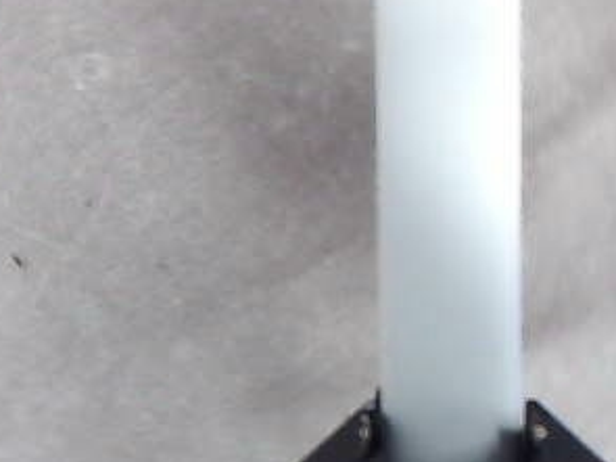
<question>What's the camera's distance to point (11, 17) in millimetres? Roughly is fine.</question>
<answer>346 millimetres</answer>
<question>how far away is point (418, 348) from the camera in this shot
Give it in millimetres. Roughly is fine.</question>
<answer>113 millimetres</answer>
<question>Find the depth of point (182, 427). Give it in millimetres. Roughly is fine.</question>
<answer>300 millimetres</answer>
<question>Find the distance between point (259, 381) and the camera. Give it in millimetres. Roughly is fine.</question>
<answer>298 millimetres</answer>
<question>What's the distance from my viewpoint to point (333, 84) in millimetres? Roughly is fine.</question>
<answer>316 millimetres</answer>
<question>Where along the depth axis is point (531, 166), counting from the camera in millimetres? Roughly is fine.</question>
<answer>295 millimetres</answer>
